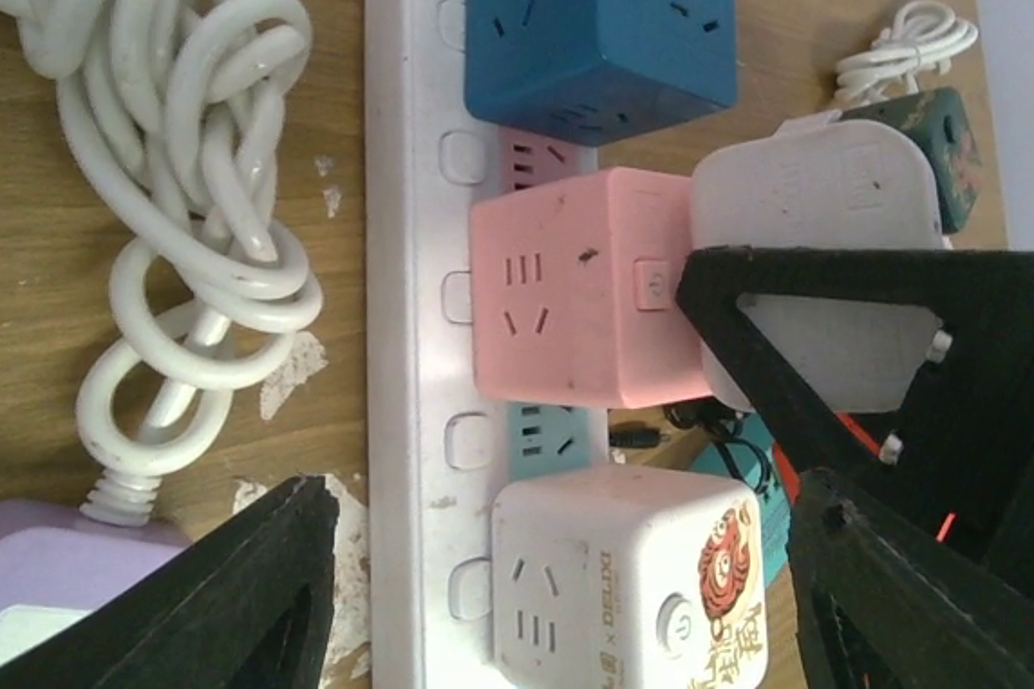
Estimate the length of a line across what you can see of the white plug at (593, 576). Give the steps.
True span ≈ 7.4 cm
Endpoints: (494, 576), (761, 576)
Span in the image = 761 - 494 = 267 px
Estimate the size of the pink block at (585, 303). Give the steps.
True span ≈ 5.7 cm
Endpoints: (573, 178), (595, 406)
Span in the image = √((595 - 573)² + (406 - 178)²) = 229 px
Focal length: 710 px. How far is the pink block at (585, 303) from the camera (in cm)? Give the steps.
Depth = focal length · true span / span in the image = 710 · 5.7 / 229 = 17.7 cm
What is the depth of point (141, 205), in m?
0.16
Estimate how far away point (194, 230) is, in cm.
17.6
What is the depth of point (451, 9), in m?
0.21
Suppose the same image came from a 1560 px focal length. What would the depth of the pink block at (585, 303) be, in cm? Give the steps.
Depth = focal length · true span / span in the image = 1560 · 5.7 / 229 = 38.8 cm
